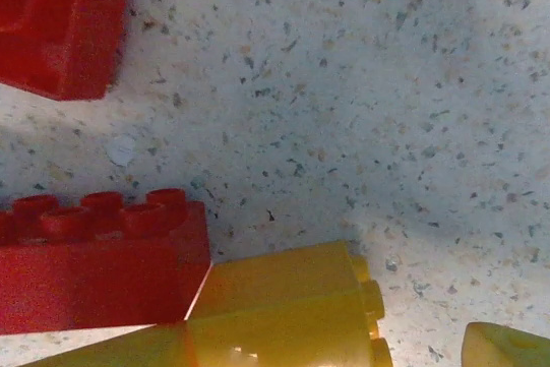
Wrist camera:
Work out how far left or right the long red lego at 95,269 is from the claw.
Options: 0.05 m right | 0.05 m left

0.05 m left

how far is the hand from the yellow lego at 289,351 at the finger tips
Roughly is fine.

0.01 m

